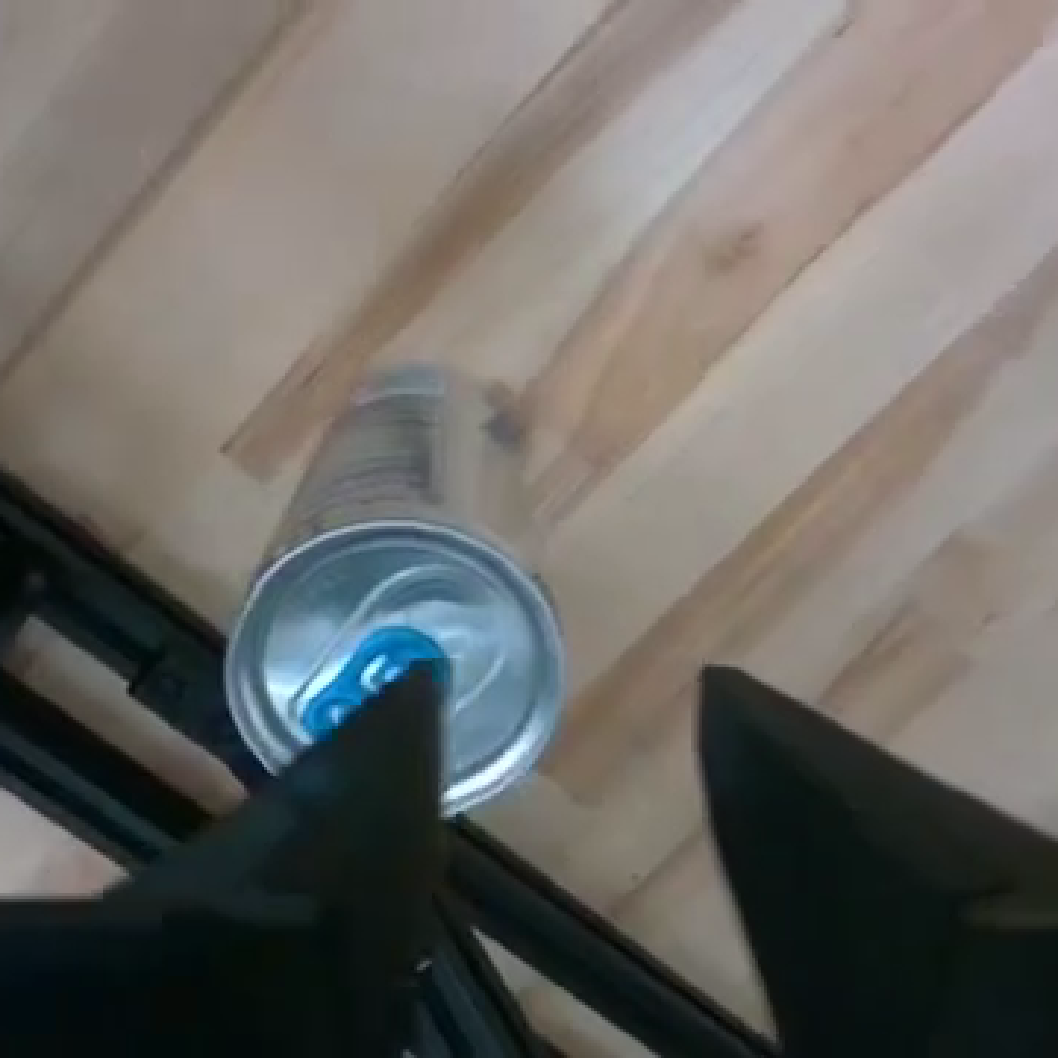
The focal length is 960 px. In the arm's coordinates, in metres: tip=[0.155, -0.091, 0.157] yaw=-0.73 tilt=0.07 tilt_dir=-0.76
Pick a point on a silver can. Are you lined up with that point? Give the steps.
Silver can: at (398, 586)
Where the gripper would land: (538, 583)
Error right in the image ≈ -0.021 m
Error up in the image ≈ 0.000 m
Image right, in the arm's axes = (cos(yaw), sin(yaw)) = (cos(-0.73), sin(-0.73)) = (0.745, -0.667)
Image up, in the arm's axes = (-sin(yaw), cos(yaw)) = (0.667, 0.745)
Move = error right × image right + error up × image up = -0.021 × (0.745, -0.667) + 0.000 × (0.667, 0.745) = (-0.016, 0.014) m
New position = tip + move = (0.155, -0.091) + (-0.016, 0.014) = (0.139, -0.077) m
Distance to move = √((-0.016)² + 0.014²) = 0.021 m
Lined up (within 0.02 m)? 0.021 ≥ 0.02, so no
